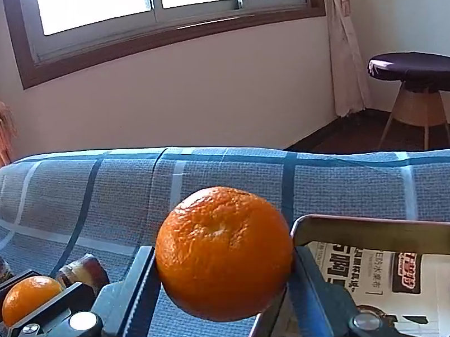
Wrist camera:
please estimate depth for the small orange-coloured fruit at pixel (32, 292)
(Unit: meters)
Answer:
0.146
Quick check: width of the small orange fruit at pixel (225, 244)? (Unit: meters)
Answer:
0.044
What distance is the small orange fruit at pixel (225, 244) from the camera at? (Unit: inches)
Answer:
3.9
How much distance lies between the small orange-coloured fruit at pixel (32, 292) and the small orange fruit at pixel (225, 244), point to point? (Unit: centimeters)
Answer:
11.5
